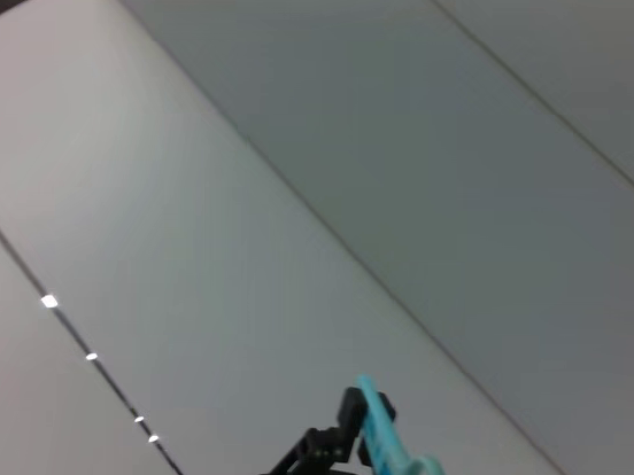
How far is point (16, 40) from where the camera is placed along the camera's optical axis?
110.1 centimetres

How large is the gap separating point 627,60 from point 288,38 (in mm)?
423

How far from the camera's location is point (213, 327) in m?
0.919

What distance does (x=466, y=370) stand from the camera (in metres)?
0.902

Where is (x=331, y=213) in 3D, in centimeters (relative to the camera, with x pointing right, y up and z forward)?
(2.0, 3.3, 96.0)

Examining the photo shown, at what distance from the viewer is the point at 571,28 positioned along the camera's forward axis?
1.759 ft

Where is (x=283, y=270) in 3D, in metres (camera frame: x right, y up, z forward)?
(-0.047, -0.045, 0.959)

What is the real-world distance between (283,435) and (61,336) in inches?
12.28

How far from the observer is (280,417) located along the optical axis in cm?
87.4

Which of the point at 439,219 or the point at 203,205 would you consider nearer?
the point at 439,219

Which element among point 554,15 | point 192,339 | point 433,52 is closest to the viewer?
point 554,15

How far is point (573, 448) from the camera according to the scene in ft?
2.678

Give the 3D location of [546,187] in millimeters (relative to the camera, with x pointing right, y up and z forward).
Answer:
(209, 46, 636)

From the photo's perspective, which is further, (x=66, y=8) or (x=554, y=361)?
(x=66, y=8)

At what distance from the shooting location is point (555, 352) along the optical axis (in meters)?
0.747

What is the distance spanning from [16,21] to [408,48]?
72.6cm

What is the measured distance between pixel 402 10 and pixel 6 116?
2.163 feet

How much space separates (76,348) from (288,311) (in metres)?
0.275

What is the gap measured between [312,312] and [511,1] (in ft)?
1.633

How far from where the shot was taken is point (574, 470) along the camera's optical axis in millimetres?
839

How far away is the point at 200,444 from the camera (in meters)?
0.853

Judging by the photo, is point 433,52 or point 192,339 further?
point 192,339

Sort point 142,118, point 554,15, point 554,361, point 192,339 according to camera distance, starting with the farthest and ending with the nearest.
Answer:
point 142,118 > point 192,339 > point 554,361 > point 554,15
